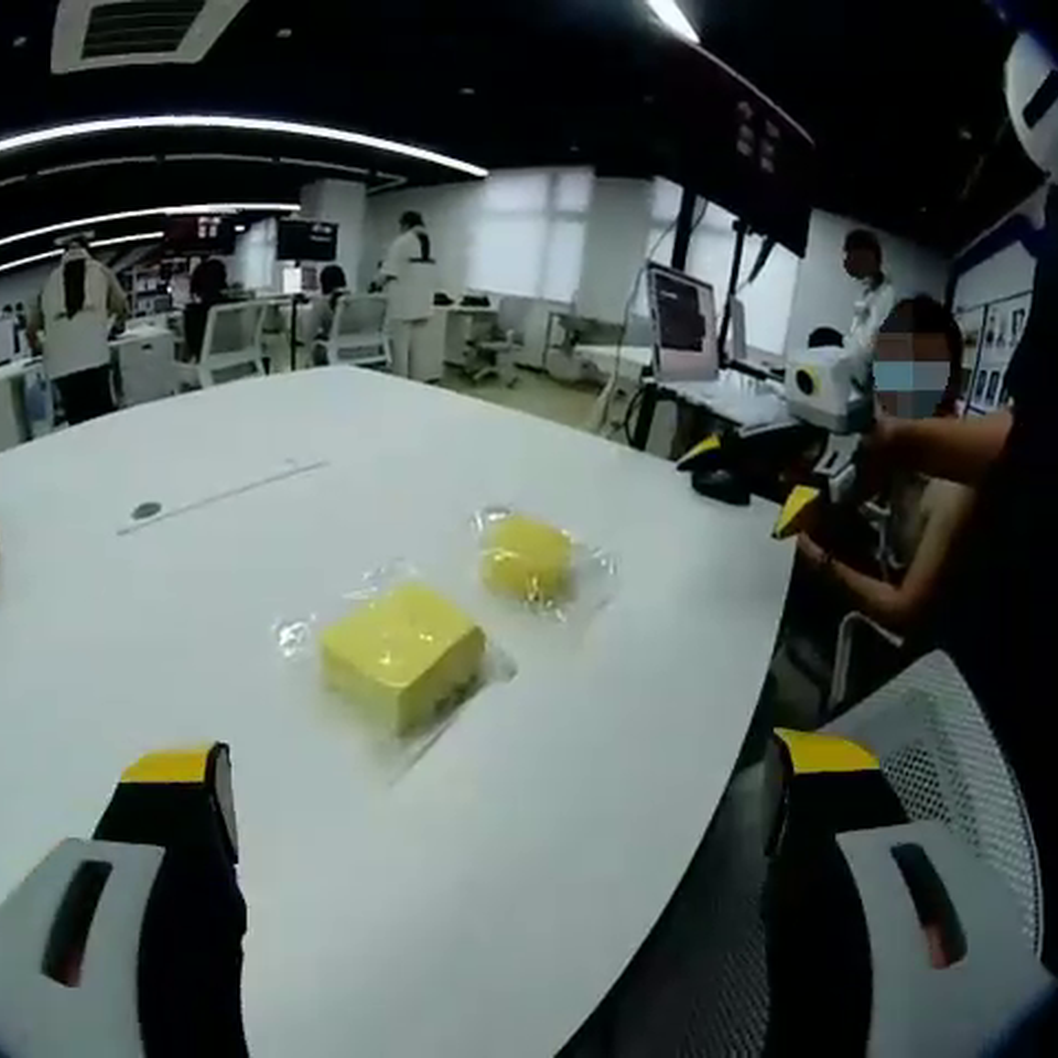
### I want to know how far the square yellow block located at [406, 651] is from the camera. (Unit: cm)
Roughly 27 cm

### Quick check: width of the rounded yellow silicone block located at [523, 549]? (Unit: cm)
Roughly 7 cm

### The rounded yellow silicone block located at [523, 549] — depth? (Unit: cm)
Roughly 39 cm

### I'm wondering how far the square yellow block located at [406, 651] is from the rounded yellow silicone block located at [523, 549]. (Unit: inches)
Roughly 6 in

